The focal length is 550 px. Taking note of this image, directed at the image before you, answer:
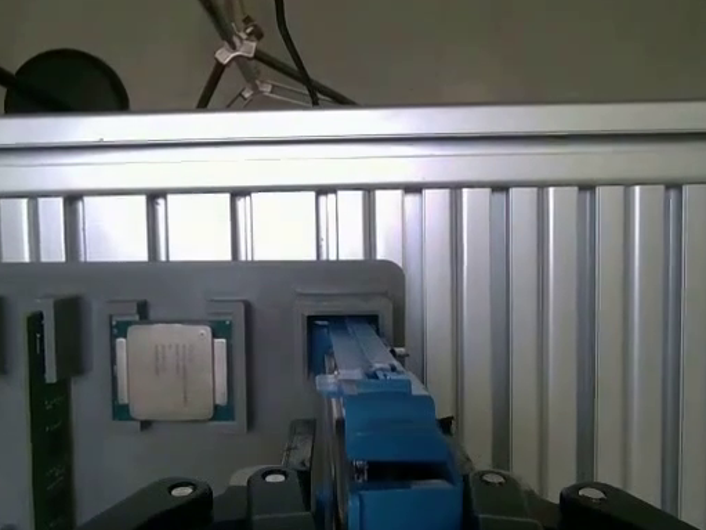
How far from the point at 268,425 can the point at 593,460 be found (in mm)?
154

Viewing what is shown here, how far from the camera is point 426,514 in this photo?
9.9 cm

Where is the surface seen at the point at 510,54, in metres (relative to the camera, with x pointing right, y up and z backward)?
(0.304, 0.407, -1.079)

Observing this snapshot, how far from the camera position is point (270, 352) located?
0.800ft

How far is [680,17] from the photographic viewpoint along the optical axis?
3.587 feet

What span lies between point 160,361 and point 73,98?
3.103ft

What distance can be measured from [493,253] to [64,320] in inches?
7.62

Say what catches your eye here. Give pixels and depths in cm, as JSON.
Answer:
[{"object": "square silver processor chip", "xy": [169, 370], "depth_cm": 23.1}, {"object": "green memory stick", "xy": [47, 418], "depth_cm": 22.4}, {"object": "disk", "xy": [387, 467], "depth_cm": 10.7}]

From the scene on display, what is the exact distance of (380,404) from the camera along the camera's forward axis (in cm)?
12.0

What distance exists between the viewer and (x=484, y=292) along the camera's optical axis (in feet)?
0.848

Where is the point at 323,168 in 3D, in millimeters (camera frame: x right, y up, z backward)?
(-14, 45, -254)

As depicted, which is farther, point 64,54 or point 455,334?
point 64,54

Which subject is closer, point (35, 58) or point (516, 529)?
point (516, 529)

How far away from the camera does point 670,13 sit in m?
1.093

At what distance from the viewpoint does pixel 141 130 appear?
0.250 metres

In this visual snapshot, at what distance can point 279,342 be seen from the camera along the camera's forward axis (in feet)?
0.802

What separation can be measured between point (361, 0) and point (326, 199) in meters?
0.940

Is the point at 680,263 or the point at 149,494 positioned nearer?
the point at 149,494
